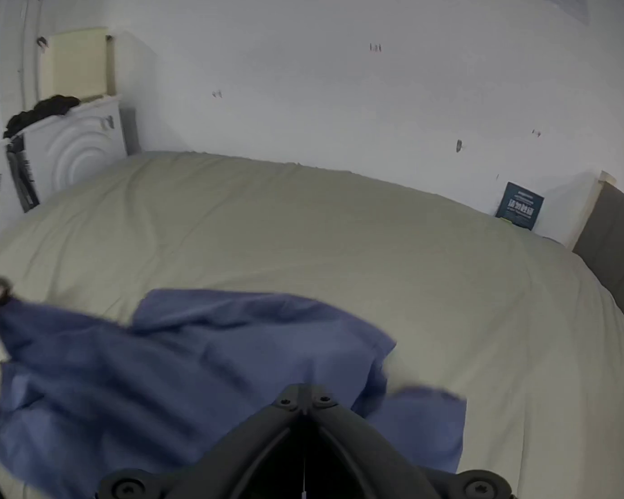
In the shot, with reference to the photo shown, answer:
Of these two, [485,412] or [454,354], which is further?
[454,354]

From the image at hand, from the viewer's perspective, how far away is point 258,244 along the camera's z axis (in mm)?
459

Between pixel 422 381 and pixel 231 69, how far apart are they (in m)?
1.197

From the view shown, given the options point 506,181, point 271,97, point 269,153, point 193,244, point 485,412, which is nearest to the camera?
point 485,412

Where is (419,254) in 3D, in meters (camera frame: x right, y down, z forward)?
(0.213, 0.006, 0.480)

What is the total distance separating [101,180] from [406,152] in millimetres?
1153

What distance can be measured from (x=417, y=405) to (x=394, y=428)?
0.118 feet

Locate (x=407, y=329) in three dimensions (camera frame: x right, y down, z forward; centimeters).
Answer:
(13.2, 10.7, 32.3)

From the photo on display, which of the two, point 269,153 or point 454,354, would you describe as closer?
point 454,354

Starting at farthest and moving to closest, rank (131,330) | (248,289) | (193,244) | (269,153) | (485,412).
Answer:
1. (269,153)
2. (193,244)
3. (248,289)
4. (131,330)
5. (485,412)

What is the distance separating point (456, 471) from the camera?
158 mm

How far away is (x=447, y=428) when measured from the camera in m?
0.190

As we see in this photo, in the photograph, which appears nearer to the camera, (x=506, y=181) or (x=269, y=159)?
(x=506, y=181)

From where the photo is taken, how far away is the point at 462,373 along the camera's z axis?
0.267 meters

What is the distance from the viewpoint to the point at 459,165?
0.799 metres

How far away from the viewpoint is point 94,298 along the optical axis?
1.028 ft

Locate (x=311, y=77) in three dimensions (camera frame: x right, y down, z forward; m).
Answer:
(0.004, -0.636, 0.814)

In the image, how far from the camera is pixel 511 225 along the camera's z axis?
0.723 meters

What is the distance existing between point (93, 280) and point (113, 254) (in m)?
0.074

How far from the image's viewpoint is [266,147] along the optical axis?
3.347 ft

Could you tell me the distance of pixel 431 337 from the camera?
1.027 feet

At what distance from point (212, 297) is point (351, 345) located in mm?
193

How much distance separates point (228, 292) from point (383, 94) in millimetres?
822
